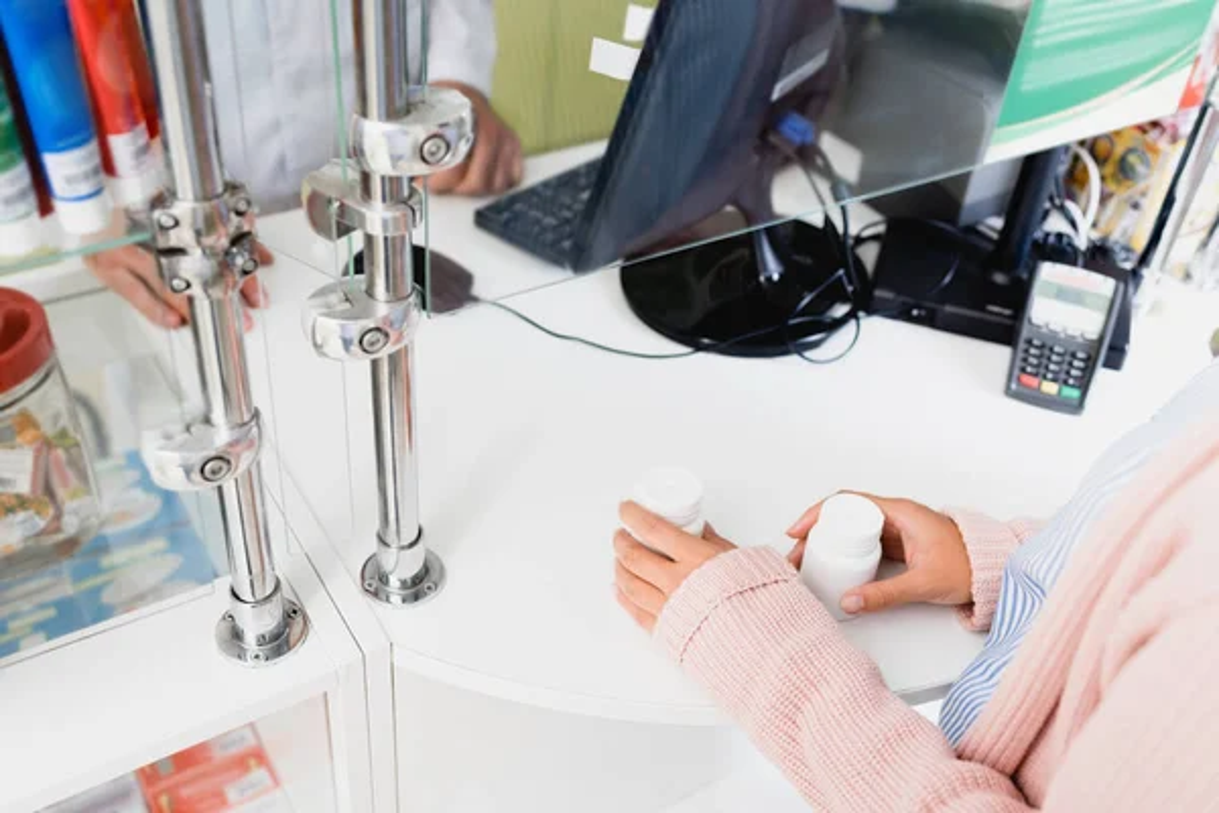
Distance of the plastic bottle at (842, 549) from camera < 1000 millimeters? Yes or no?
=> No
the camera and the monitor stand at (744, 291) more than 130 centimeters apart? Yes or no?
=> Yes
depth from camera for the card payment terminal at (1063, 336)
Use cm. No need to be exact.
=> 175
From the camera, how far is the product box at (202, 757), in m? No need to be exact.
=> 1.75
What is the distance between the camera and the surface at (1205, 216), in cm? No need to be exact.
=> 192
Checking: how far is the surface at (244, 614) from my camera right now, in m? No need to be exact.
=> 1.43
